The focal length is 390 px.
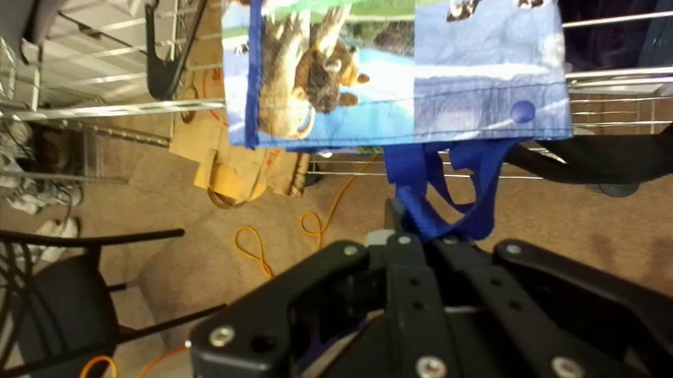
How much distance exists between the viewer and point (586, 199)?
108.1 centimetres

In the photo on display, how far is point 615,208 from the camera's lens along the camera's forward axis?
104.8cm

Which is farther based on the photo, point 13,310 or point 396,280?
point 13,310

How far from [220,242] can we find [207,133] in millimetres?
959

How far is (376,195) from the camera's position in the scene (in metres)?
1.367

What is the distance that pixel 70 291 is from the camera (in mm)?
1204

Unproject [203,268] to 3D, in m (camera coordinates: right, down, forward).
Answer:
(-0.578, 0.333, 1.640)

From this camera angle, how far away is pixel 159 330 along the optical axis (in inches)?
49.31

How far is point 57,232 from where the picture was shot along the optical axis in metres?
1.994

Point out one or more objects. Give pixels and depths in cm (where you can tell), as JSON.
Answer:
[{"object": "photo-printed bag", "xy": [363, 94]}, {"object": "blue strap", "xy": [420, 212], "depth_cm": 15.1}, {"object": "wire rack", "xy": [131, 108]}]

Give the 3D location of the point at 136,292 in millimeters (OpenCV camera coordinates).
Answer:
(-946, 480, 1805)

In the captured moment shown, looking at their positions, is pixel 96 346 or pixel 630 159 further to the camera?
pixel 96 346

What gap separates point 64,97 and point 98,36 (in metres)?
0.536

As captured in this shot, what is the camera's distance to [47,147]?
1885 mm

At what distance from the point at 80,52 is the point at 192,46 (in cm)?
149.4

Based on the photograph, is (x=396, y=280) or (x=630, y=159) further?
(x=630, y=159)

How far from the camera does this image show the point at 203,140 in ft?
2.440

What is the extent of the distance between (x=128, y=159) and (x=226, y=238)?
70.6cm
